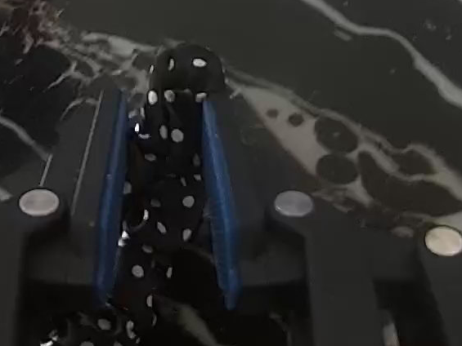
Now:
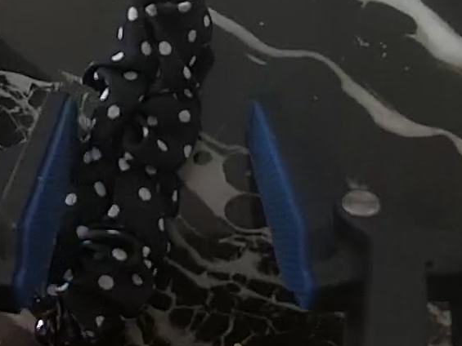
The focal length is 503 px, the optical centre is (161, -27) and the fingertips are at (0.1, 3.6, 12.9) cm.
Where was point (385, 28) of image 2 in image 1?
[448, 15]
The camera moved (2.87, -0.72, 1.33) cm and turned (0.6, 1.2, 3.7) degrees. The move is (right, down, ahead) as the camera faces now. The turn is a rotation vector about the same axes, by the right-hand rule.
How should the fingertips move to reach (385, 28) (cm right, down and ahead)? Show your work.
Match in image 1: (448, 15)
Lens distortion: too large to triangulate
Depth by eye ≈ 14.2 cm
Right of the camera ≈ 6.8 cm
Down from the camera ≈ 1.7 cm
From the fingertips = (right, down, depth) - fingertips = (6.8, 1.7, 14.2) - (0.1, 3.6, 12.9) = (6.7, -1.9, 1.3) cm
Between the fingers? no
